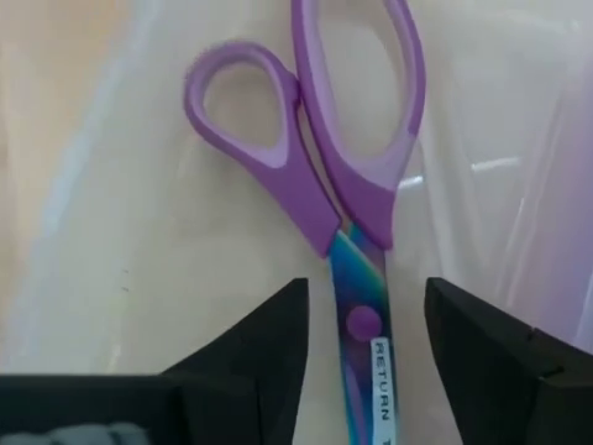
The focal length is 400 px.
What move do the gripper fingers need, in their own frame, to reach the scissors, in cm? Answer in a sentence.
Measured from the fingertips in the gripper frame, the scissors lie 0.3 centimetres left, 1.0 centimetres up and 1.4 centimetres forward.
